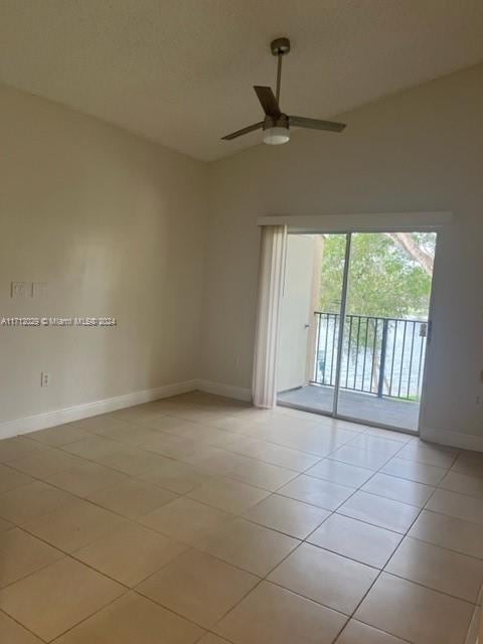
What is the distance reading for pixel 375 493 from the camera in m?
3.27

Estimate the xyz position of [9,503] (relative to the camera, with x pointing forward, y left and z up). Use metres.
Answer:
(2.86, 1.40, -1.10)

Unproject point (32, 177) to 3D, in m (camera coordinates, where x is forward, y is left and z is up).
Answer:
(3.89, 1.72, 1.19)

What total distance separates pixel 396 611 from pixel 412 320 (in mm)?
3244

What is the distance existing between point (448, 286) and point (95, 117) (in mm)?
3585

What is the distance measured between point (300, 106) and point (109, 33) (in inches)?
78.5

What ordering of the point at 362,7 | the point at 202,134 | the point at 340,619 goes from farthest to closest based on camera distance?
the point at 202,134, the point at 362,7, the point at 340,619

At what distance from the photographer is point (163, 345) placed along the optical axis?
5449 mm

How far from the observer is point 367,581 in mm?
2295

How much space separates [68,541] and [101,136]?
138 inches

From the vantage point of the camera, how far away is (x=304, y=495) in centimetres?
318

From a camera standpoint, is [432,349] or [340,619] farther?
[432,349]

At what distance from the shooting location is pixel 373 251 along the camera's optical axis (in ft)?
16.1

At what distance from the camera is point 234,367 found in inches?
224

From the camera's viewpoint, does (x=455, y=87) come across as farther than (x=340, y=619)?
Yes

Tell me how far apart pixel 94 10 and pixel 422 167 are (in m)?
3.03

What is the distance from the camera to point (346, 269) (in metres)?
5.00

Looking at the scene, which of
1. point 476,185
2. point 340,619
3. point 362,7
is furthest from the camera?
point 476,185

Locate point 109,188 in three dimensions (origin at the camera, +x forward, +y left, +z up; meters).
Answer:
(4.56, 1.27, 1.28)

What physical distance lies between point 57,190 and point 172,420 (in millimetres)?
2375

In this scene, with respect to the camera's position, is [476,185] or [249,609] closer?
[249,609]

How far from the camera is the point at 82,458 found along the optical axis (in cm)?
361

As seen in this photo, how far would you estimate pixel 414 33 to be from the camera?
3.48 meters
